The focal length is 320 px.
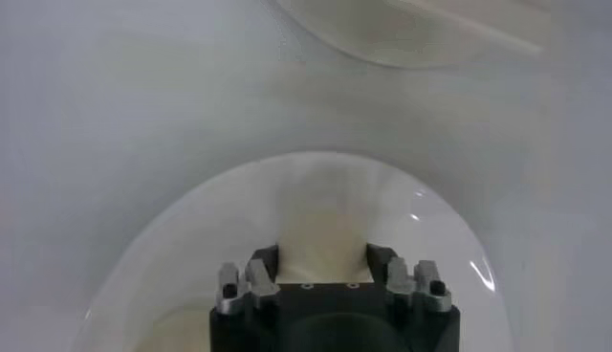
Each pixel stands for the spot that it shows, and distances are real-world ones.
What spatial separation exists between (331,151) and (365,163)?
0.04 metres

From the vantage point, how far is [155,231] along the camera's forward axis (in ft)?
0.65

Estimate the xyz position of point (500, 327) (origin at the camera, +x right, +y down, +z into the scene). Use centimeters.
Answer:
(15.4, 11.7, 25.0)

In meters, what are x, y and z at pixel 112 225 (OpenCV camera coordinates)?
(-0.134, 0.030, 0.213)

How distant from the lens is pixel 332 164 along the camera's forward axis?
0.721 feet

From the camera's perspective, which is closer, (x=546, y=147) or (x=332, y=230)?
(x=332, y=230)

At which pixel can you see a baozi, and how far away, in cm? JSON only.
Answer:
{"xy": [322, 239], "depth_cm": 24.3}

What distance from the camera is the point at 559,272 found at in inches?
11.58

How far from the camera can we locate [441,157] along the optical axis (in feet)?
0.89

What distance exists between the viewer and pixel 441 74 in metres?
0.27

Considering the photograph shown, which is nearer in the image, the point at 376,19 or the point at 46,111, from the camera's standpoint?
the point at 46,111

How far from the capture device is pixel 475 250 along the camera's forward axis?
0.24m

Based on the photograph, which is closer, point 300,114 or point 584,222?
point 300,114

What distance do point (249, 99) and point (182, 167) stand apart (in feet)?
0.23

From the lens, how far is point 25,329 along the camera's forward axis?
0.657 ft

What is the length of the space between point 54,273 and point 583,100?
469mm

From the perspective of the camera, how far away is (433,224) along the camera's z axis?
9.44 inches

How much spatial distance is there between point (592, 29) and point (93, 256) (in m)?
0.48
